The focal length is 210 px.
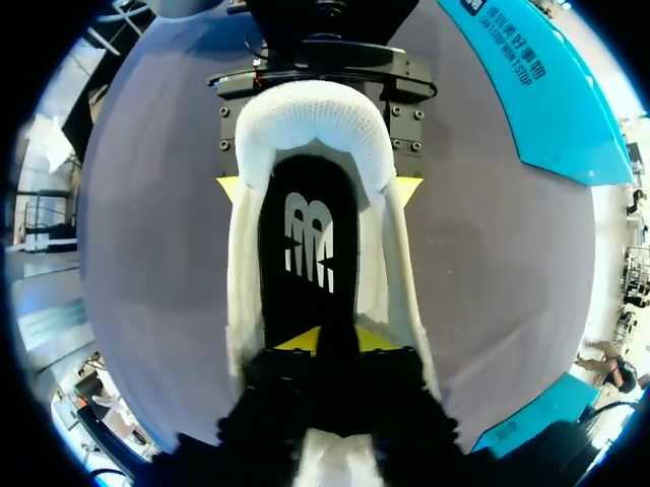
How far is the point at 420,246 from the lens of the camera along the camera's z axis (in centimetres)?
16.3

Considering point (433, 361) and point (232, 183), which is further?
point (433, 361)

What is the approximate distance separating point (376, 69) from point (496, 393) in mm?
369

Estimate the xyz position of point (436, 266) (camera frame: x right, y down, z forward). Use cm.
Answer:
(8.1, 1.4, 16.5)

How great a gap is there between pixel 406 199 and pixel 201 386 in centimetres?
26.3

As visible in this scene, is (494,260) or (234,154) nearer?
(234,154)

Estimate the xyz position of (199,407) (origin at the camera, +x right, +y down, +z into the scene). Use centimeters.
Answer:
(-16.8, 19.0, 16.1)

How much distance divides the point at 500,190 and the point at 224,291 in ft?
0.90

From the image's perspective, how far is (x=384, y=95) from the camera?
100 mm

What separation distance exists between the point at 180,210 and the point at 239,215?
0.13 metres

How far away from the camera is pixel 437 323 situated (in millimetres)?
168

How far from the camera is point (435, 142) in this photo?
0.520ft

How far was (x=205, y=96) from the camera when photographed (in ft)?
0.47

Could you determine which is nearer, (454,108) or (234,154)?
(234,154)

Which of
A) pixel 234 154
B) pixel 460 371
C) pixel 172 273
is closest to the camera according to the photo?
pixel 234 154

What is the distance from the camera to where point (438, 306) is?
0.549ft

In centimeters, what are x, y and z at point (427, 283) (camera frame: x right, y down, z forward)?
(7.3, 2.8, 16.5)

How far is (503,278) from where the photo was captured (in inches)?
6.73

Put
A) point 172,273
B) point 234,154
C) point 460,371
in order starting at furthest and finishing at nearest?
point 460,371 > point 172,273 > point 234,154

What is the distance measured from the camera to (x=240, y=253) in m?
0.08

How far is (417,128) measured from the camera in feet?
0.34

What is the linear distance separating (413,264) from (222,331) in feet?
0.57

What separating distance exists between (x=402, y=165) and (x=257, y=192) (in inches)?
3.07
